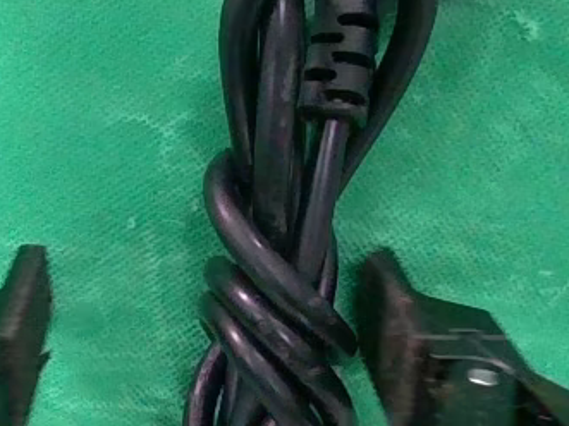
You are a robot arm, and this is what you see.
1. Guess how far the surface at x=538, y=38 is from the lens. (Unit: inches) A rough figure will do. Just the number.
7
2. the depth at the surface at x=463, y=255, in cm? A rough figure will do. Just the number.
17
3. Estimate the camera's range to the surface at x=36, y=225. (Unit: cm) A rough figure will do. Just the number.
16
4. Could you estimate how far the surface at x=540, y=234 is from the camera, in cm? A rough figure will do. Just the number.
17
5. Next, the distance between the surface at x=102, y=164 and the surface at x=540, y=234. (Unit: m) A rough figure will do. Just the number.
0.10
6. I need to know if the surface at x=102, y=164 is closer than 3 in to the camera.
Nope
